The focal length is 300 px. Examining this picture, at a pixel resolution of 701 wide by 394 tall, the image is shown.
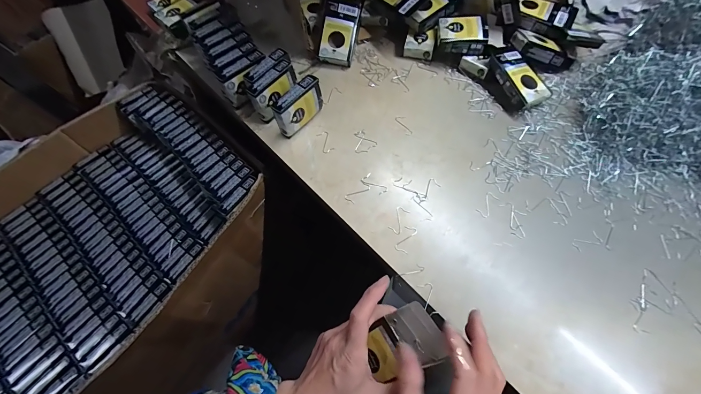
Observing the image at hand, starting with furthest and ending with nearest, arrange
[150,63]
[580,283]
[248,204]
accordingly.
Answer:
[150,63], [248,204], [580,283]

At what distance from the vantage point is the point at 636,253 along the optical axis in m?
0.354

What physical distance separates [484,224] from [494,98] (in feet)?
0.667

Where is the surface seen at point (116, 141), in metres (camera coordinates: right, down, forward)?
(-0.466, -0.111, 0.599)

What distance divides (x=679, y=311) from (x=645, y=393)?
9.8 centimetres

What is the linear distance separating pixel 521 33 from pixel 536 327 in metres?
0.416

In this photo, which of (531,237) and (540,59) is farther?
(540,59)

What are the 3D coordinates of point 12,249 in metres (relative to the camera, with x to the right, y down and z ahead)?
(-0.558, 0.086, 0.494)

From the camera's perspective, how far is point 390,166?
1.348ft

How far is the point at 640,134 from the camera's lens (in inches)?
14.88

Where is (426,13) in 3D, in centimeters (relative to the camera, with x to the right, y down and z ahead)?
(11.7, -28.4, 46.4)

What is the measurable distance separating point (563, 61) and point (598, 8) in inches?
5.49

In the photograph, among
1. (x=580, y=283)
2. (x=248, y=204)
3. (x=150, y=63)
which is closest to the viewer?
(x=580, y=283)

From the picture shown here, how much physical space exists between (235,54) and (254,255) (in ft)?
1.092

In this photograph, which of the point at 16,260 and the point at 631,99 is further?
the point at 16,260

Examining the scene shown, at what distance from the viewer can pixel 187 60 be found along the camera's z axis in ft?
1.633

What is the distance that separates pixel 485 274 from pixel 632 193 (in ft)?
0.747

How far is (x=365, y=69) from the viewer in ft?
1.585

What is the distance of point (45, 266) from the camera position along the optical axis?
18.91 inches

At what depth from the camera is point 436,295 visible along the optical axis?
339 millimetres

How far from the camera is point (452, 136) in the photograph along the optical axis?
0.429 meters

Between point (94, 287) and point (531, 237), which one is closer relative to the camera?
point (531, 237)

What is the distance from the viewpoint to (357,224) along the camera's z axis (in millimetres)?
376
